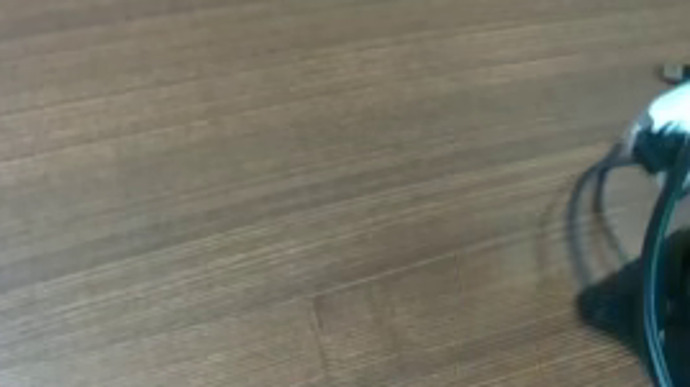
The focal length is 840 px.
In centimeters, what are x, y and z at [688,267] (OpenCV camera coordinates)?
(13.8, 3.0, 31.9)

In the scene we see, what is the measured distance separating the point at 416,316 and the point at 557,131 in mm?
146

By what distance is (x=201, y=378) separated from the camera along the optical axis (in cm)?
38.8

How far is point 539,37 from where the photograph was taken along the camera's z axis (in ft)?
1.675

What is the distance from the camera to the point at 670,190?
1.067ft

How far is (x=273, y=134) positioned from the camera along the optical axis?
45.3 centimetres

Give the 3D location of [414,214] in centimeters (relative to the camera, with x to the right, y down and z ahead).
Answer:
(3.8, 1.1, 44.0)

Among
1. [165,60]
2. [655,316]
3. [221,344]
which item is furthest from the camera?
[165,60]

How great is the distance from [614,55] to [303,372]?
282 millimetres

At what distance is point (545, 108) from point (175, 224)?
220 mm

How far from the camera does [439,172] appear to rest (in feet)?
1.489

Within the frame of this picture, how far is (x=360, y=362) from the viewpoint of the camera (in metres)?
0.398

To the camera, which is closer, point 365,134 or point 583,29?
point 365,134

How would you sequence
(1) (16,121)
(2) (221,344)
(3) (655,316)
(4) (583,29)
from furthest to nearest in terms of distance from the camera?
1. (4) (583,29)
2. (1) (16,121)
3. (2) (221,344)
4. (3) (655,316)

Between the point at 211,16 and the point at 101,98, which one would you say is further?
the point at 211,16

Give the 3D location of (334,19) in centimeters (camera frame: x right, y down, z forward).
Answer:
(-0.5, -10.3, 49.6)

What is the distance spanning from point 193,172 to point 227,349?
0.095m

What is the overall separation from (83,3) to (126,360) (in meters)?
0.206

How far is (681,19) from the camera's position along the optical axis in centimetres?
53.5

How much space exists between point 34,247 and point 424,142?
0.663 feet

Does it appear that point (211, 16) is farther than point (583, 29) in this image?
No

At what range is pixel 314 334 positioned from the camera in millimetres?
403

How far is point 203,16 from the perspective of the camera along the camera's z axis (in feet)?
1.592
